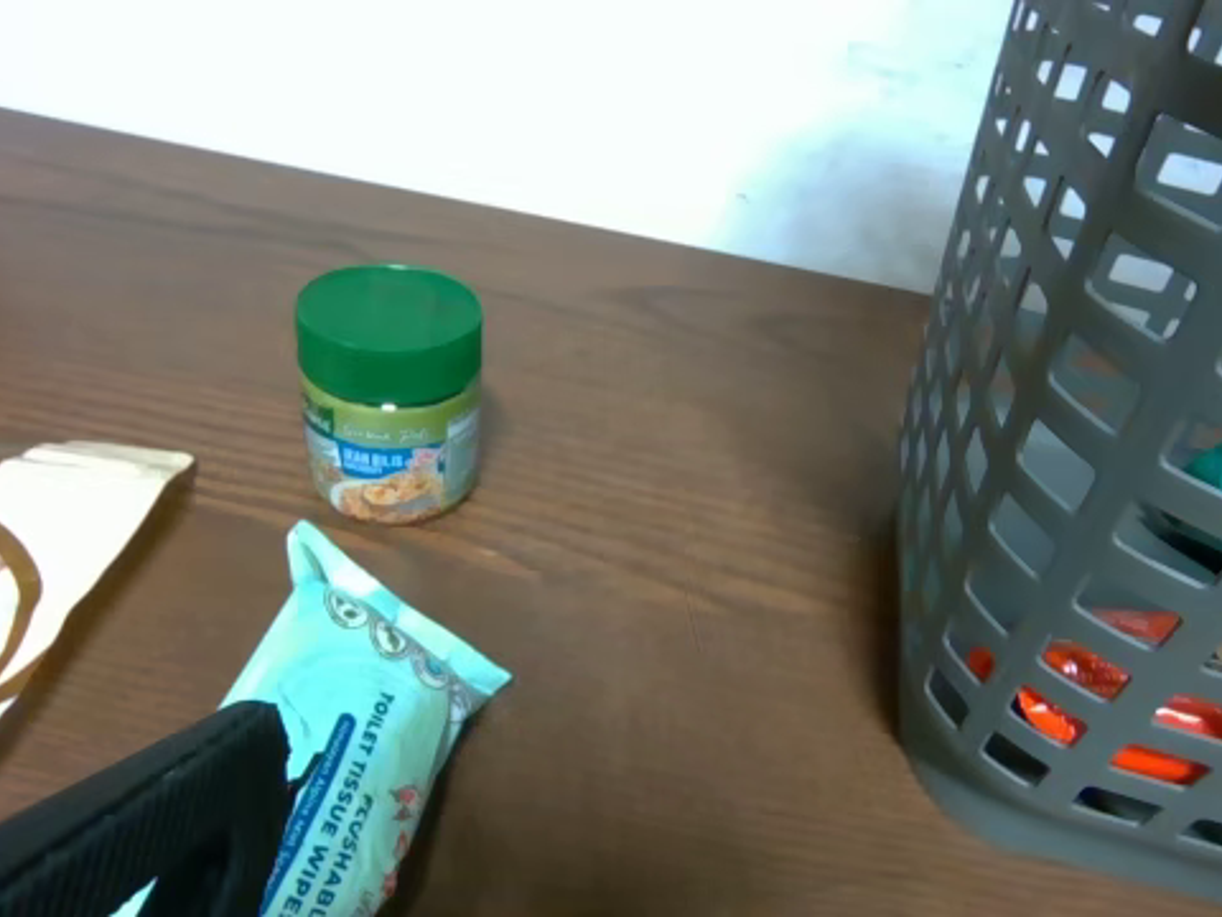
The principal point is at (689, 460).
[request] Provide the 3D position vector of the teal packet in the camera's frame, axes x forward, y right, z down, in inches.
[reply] (8.8, -3.4, 2.4)
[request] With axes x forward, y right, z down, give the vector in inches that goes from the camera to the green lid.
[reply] (11.7, -4.3, -2.0)
